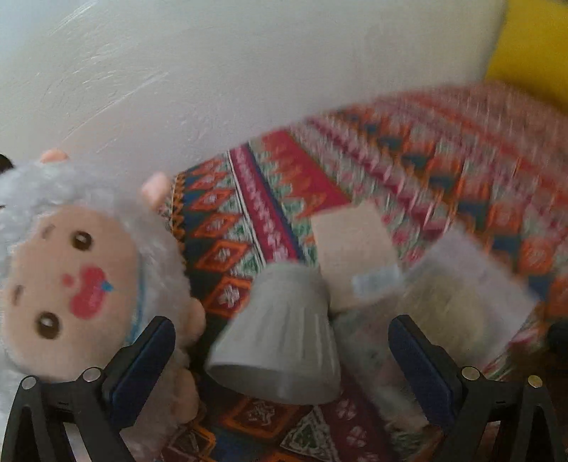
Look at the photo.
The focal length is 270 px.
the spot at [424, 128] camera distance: 22.7 cm
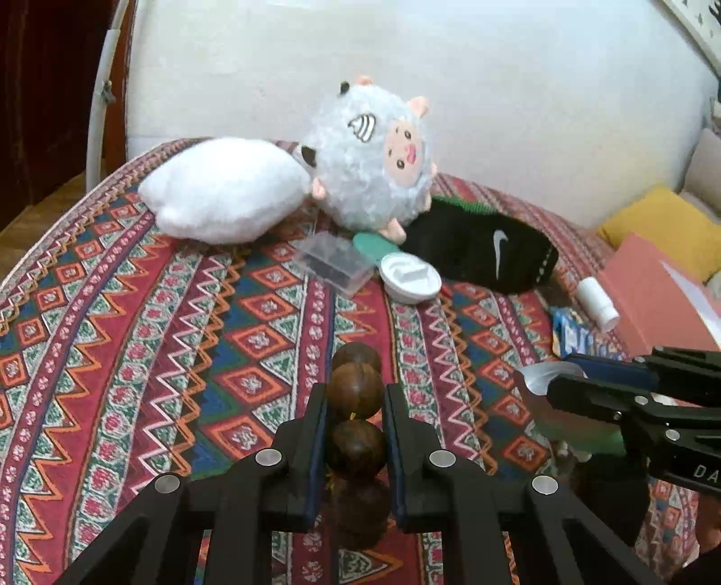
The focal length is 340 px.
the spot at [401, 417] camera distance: 8.7 cm
